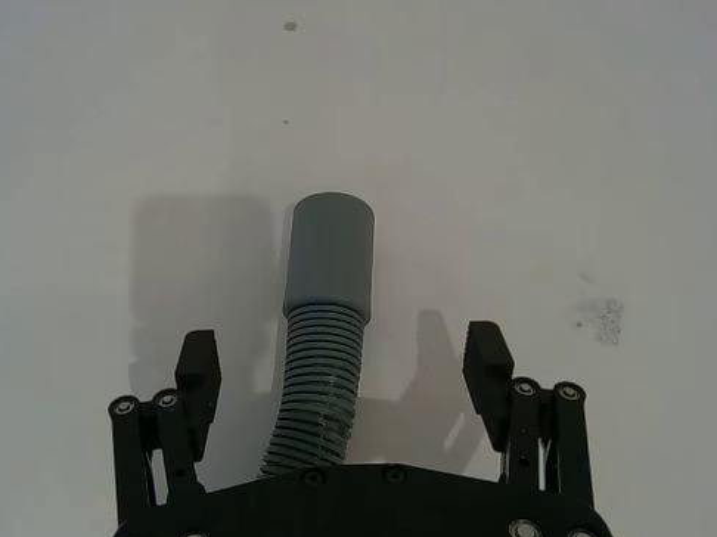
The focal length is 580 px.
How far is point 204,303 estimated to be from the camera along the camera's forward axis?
0.18 metres

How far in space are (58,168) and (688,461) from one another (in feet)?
0.75

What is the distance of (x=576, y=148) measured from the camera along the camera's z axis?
0.21 m

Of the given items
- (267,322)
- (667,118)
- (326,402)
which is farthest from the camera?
(667,118)

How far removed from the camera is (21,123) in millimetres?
206

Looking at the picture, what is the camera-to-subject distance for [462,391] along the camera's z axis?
18.2 centimetres

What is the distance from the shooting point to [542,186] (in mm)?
208

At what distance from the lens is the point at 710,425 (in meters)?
0.19

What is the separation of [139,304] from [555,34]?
7.46 inches

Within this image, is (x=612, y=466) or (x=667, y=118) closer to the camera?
(x=612, y=466)

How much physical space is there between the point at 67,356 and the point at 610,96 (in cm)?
21.4

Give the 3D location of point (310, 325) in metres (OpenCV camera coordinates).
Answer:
(-0.013, 0.015, 0.156)

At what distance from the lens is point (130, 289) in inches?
7.26

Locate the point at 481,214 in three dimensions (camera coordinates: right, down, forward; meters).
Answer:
(0.042, -0.018, 0.203)

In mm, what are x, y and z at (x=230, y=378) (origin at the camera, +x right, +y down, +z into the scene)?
(-40, 34, 179)

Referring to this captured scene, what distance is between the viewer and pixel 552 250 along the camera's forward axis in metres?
0.20

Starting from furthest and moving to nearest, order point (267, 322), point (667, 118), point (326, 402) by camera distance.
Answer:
point (667, 118) > point (267, 322) > point (326, 402)

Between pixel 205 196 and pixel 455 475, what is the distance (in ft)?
0.42

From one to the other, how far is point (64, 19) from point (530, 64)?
0.613 ft

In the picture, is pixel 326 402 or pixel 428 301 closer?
pixel 326 402

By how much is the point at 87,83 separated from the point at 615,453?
22.4cm

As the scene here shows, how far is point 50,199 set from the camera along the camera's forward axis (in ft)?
0.64
